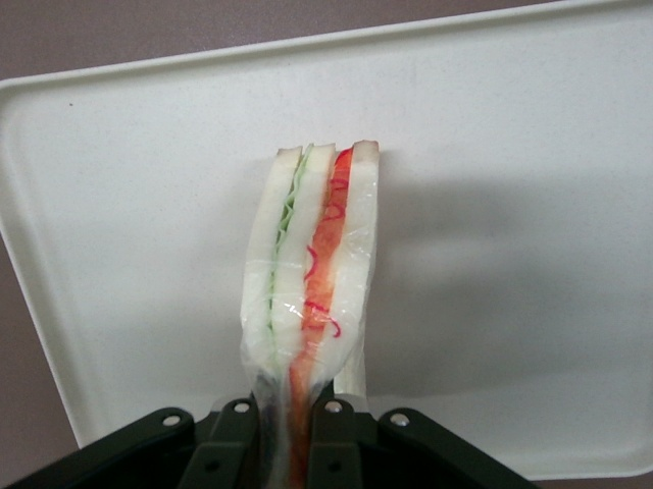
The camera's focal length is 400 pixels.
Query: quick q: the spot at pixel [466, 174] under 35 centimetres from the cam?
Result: yes
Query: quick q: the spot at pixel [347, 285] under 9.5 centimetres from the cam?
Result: no
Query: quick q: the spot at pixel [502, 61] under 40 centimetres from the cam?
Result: yes
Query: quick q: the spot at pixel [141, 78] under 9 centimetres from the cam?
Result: no
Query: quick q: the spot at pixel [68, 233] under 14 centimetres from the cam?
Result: no
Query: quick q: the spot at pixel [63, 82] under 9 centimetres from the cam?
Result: no
